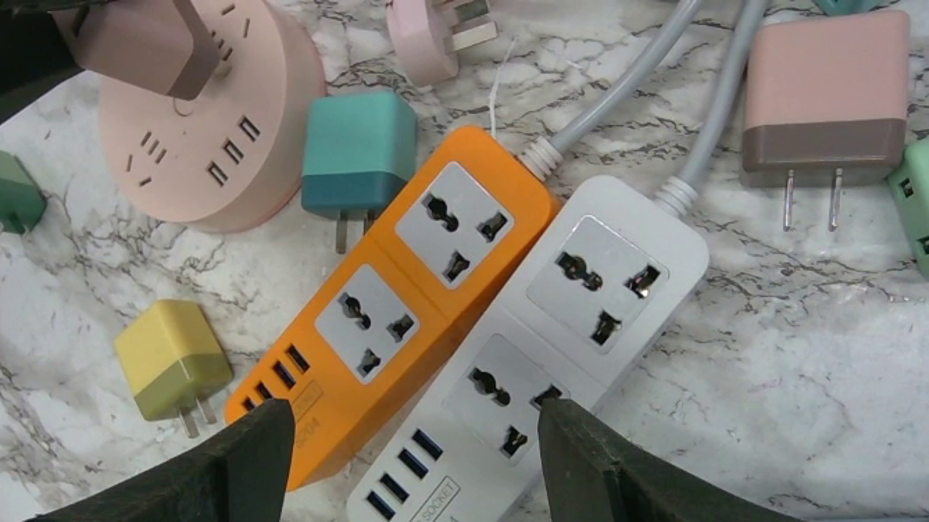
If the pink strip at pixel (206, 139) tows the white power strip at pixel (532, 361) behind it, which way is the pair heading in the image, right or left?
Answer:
Left.
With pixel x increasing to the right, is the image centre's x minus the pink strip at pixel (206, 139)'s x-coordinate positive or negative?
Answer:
Positive.
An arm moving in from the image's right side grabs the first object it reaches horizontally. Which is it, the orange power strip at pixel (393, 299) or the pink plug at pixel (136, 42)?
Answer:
The orange power strip.
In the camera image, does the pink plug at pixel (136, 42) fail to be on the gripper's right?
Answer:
Yes.
